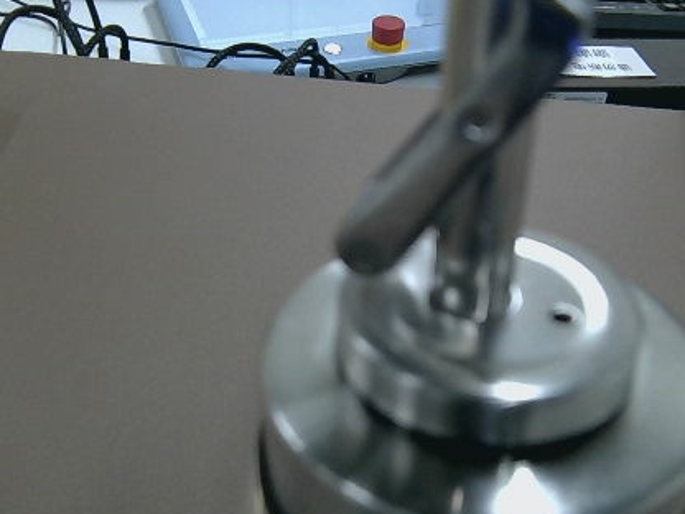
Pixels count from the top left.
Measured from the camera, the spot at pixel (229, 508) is 25 cm away.
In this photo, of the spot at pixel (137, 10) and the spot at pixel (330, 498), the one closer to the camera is the spot at pixel (330, 498).
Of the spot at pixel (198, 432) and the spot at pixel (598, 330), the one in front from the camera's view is the spot at pixel (598, 330).
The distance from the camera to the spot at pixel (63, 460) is 26 cm.
